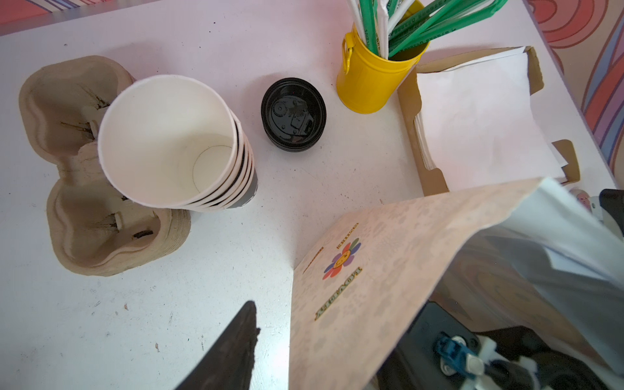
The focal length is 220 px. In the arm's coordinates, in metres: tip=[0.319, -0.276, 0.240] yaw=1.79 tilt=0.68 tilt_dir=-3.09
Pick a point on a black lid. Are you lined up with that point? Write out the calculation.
Black lid: pixel (293, 111)
Going straight down, the gripper lands at: (291, 262)
Offset right in the image ≈ -0.003 m
Offset up in the image ≈ 0.202 m
Image right, in the arm's axes = (cos(yaw), sin(yaw)) = (cos(1.79), sin(1.79)) = (-0.217, 0.976)
Image up, in the arm's axes = (-sin(yaw), cos(yaw)) = (-0.976, -0.217)
Move = offset right · image right + offset up · image up = -0.003 · (-0.217, 0.976) + 0.202 · (-0.976, -0.217) = (-0.197, -0.047) m
Goal = tip + move = (0.319, -0.276) + (-0.197, -0.047) = (0.122, -0.323) m
Distance to move = √((-0.197)² + (-0.047)²) = 0.203 m
Lined up (within 0.02 m)? 0.203 ≥ 0.02, so no
